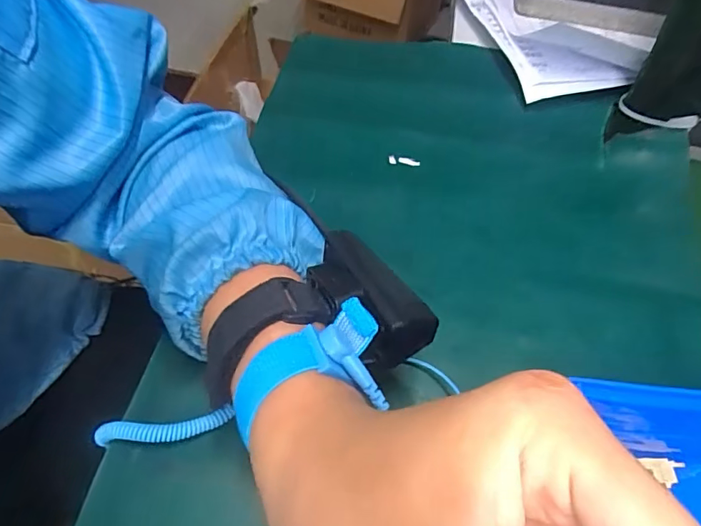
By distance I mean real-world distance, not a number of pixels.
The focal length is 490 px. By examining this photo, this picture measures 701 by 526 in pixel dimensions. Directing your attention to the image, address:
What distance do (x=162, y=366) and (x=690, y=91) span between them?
0.43m

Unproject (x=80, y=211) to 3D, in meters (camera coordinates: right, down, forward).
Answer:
(-0.151, -0.030, 0.285)

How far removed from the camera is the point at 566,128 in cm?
41.6

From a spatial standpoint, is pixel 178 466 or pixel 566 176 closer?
pixel 178 466

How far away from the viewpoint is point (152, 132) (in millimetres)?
288

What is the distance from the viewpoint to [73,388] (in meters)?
0.45

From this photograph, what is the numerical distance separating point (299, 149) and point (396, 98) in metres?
0.10

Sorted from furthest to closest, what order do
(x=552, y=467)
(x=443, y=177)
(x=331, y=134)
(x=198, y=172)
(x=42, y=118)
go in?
(x=331, y=134)
(x=443, y=177)
(x=198, y=172)
(x=42, y=118)
(x=552, y=467)

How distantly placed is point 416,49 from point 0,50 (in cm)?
35.7

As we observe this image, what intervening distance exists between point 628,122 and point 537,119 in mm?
76

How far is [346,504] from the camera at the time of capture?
13.7 centimetres

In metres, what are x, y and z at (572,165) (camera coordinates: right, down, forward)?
(0.187, -0.082, 0.398)

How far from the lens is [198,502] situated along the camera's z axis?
0.829ft

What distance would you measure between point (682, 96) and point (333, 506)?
41.0 centimetres

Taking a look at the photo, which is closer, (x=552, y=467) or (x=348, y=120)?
(x=552, y=467)

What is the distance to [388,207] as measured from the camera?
375mm

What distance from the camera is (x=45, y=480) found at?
1.367 ft

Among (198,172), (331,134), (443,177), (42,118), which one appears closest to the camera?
(42,118)

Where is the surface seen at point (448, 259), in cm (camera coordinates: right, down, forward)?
(7.2, -0.3, 35.0)

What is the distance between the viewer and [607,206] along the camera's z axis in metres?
0.38

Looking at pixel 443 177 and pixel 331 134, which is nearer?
pixel 443 177

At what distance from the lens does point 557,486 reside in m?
0.12

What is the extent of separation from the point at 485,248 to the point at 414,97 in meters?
0.17
